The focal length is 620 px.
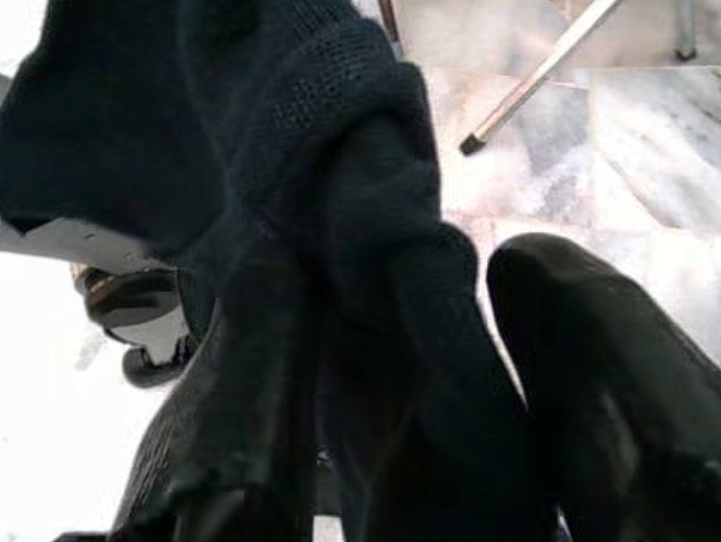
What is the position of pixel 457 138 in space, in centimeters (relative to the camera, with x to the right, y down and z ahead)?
(15.4, -21.0, 97.5)

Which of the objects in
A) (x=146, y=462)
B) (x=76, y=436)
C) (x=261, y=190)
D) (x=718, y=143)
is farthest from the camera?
(x=718, y=143)

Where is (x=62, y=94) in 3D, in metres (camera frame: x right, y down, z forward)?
(-0.068, -0.040, 0.136)

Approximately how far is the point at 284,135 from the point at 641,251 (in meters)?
0.941

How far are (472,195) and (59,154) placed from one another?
834 millimetres

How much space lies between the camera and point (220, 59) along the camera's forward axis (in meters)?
0.087

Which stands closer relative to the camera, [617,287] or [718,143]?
[617,287]

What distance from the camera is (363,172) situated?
7.5 centimetres

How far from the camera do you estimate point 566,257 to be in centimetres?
7.9

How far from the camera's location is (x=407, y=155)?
79 mm

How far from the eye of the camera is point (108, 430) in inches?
31.46

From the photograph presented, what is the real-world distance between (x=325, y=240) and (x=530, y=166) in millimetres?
934

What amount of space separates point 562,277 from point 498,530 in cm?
3.3

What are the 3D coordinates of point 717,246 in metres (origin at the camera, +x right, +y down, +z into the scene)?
(0.532, -0.036, 0.925)

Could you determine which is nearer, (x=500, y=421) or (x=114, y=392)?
(x=500, y=421)

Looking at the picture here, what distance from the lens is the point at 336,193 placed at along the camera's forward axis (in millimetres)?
76

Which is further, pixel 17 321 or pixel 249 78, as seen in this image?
pixel 17 321

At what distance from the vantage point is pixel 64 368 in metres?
0.832

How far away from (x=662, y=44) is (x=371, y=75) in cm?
117.1

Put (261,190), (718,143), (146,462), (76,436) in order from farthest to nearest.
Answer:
(718,143), (76,436), (261,190), (146,462)

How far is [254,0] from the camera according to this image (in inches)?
3.18

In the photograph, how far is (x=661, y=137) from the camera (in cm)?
98.8

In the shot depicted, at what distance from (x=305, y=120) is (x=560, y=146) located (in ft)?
3.192
